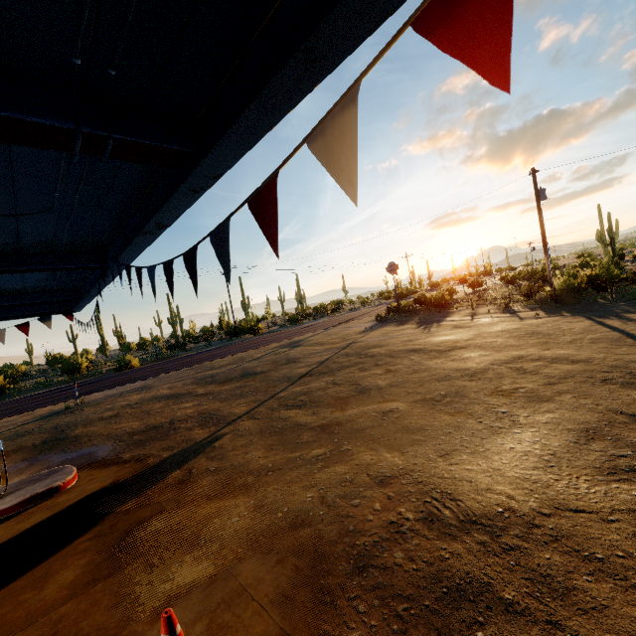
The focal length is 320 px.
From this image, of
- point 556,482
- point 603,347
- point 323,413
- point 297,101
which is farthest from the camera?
point 603,347

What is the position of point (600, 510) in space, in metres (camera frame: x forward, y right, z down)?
(3.63, 3.23, 2.20)

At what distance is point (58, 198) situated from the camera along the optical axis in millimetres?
2951

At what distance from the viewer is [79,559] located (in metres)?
4.46

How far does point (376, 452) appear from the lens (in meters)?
5.93

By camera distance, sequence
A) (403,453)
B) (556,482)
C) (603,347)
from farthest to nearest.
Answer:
(603,347) → (403,453) → (556,482)

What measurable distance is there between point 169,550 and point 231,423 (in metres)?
4.60

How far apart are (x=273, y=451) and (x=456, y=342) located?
9.64 m

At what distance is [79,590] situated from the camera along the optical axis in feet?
12.9

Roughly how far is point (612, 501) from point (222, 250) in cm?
511

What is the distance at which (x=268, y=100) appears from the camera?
1.69 metres

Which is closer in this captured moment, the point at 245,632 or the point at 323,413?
the point at 245,632

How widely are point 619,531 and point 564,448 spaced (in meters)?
1.74

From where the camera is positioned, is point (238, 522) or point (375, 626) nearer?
point (375, 626)

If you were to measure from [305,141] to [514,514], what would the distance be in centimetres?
462

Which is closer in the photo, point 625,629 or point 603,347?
point 625,629

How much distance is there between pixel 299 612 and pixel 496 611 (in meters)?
1.81

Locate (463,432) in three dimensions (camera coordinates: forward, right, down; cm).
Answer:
(604, 276, 218)

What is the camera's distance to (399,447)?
596 cm

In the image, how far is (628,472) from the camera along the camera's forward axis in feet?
13.7

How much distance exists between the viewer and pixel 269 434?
7.74 m

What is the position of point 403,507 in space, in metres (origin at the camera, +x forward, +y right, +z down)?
(4.28, 1.16, 2.55)

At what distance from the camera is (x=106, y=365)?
33812 millimetres
